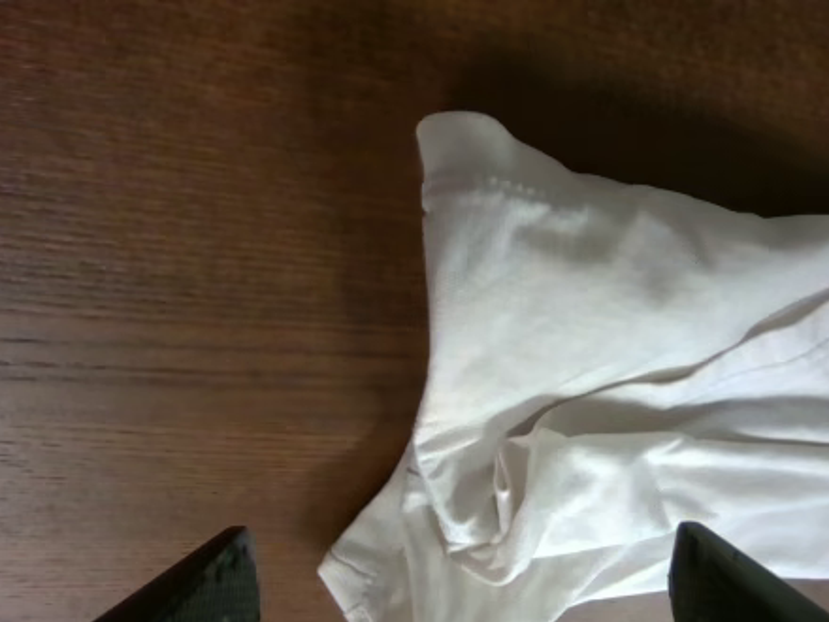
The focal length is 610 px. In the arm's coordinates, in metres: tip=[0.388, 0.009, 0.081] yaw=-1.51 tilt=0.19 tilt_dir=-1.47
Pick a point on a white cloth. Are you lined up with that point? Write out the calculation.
White cloth: pixel (733, 370)
Going straight down, the gripper lands at: (406, 321)
Offset right in the image ≈ 0.093 m
Offset up in the image ≈ -0.013 m
Image right, in the arm's axes = (cos(yaw), sin(yaw)) = (cos(-1.51), sin(-1.51)) = (0.061, -0.998)
Image up, in the arm's axes = (-sin(yaw), cos(yaw)) = (0.998, 0.061)
Move = offset right * image right + offset up * image up = 0.093 * (0.061, -0.998) + (-0.013) * (0.998, 0.061) = (-0.007, -0.094) m
New position = tip + move = (0.388, 0.009) + (-0.007, -0.094) = (0.381, -0.085) m
Distance to move = sqrt((-0.007)^2 + (-0.094)^2) = 0.094 m
Lined up (within 0.02 m)? 0.094 >= 0.02, so no
